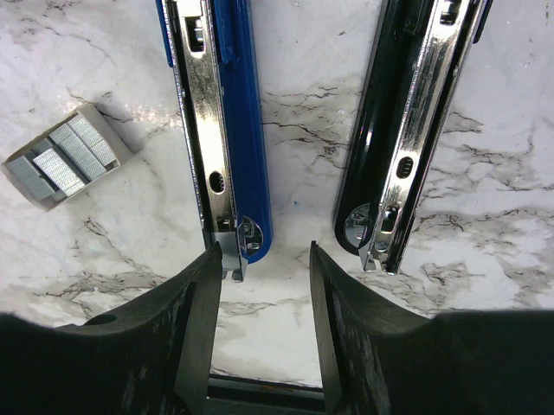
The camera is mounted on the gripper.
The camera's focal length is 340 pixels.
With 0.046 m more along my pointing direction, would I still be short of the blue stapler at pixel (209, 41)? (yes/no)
no
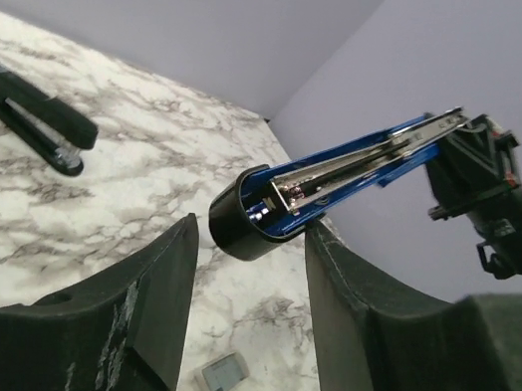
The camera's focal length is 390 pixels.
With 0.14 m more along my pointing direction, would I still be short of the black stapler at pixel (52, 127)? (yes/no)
yes
